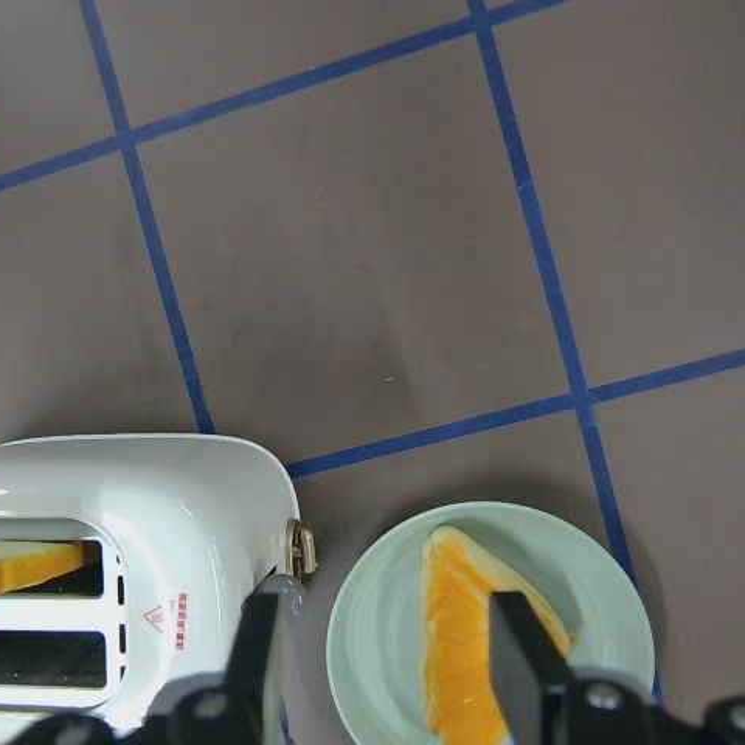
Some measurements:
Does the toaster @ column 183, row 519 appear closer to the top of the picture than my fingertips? Yes.
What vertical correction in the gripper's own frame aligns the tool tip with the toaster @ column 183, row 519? It's 0.024 m down.
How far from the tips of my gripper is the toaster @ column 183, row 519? The toaster @ column 183, row 519 is 0.176 m away.
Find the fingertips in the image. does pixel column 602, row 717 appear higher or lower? Pixel column 602, row 717 is lower in the image.
